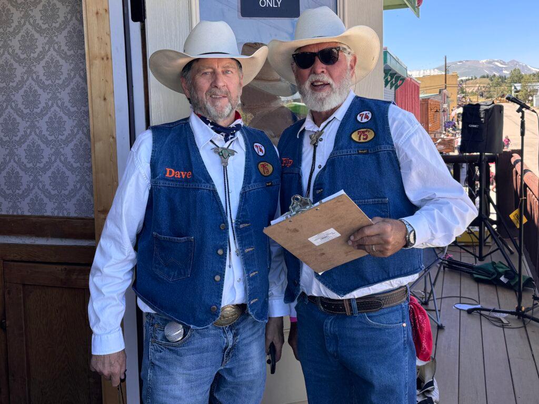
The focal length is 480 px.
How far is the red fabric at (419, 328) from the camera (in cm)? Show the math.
Opposite edges: (413, 295), (423, 362)
True span ~ 27.0 cm
Span in the image = sqrt((423 - 413)**2 + (362 - 295)**2) = 68 px
Distance = focal length * true span / span in the image = 480 * 27.0 / 68 = 190.6 cm
